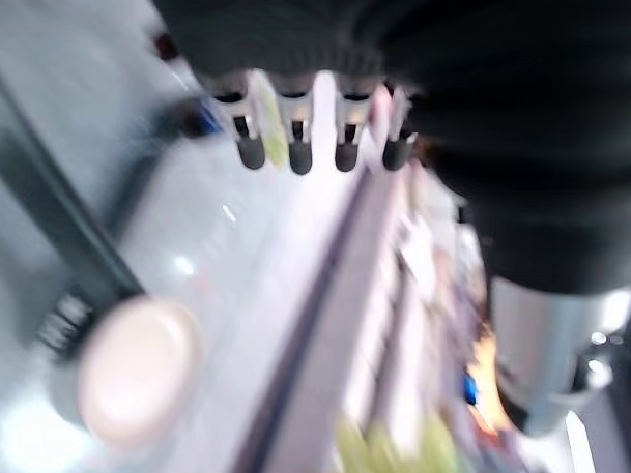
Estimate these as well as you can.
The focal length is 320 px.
depth of pixel (454, 59):
8.4 cm.
depth of pixel (77, 315):
39.3 cm.
depth of pixel (194, 34):
11.0 cm.
depth of pixel (417, 67):
9.2 cm.
depth of pixel (104, 271):
42.1 cm.
depth of pixel (585, 237):
10.4 cm.
